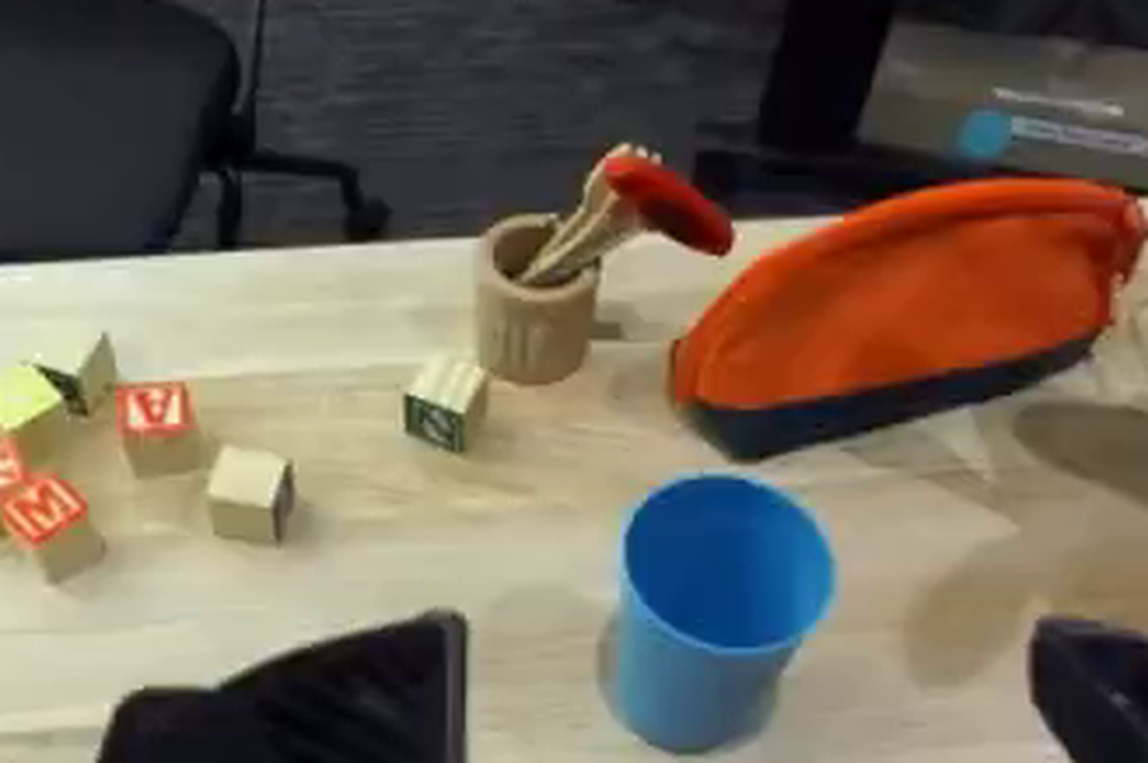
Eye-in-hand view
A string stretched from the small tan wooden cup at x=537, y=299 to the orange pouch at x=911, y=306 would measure 17.2 cm.
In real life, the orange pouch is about 23.2 cm long.
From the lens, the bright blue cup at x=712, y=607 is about 52.2 cm away.
